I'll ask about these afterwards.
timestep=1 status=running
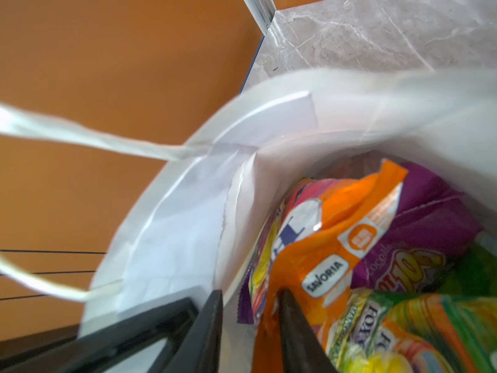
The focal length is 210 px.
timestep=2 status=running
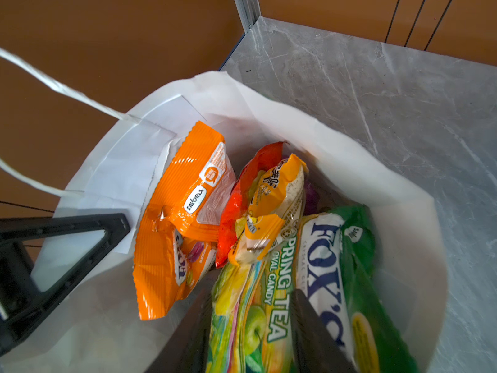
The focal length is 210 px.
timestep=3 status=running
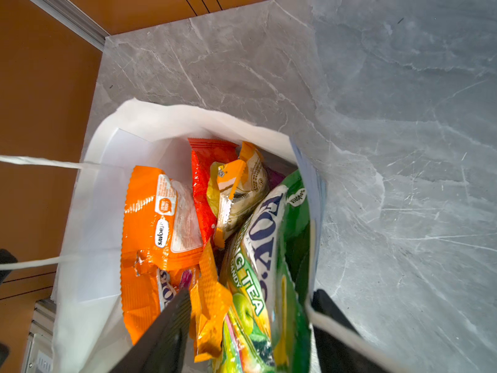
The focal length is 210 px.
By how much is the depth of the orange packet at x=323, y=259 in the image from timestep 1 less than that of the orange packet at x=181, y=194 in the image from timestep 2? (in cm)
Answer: 7.0
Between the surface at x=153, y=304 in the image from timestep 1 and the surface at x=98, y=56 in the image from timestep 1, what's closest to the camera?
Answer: surface at x=153, y=304 in the image from timestep 1
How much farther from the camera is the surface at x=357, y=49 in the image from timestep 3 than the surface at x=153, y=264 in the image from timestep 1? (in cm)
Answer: 26.1
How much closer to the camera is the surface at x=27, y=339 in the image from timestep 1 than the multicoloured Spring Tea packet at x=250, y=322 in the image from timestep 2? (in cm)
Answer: 4.6
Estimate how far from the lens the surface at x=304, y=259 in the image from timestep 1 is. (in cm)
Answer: 8.4
